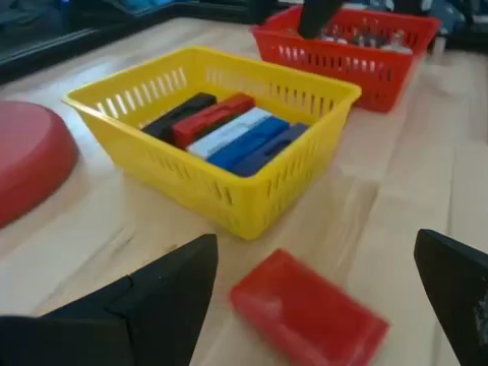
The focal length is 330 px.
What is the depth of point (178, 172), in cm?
16.6
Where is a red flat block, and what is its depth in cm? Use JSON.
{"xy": [309, 311], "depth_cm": 13.8}
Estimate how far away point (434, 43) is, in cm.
42.0
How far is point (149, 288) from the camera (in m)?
0.067
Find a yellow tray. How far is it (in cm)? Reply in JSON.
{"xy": [218, 198], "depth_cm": 16.0}
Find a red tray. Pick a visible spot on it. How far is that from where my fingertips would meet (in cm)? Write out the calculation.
Where the fingertips would meet: pixel (321, 243), depth ≈ 11.0 cm
Red tray: pixel (371, 82), depth ≈ 27.9 cm
Ahead = object depth − fingertip depth = 27.9 − 11.0 = 16.9 cm
Right of the fingertips ≈ 5.8 cm
Down from the fingertips ≈ -10.7 cm
Total distance = √(ahead² + right² + down²) = √(16.9² + 5.8² + (-10.7)²) = 20.8 cm
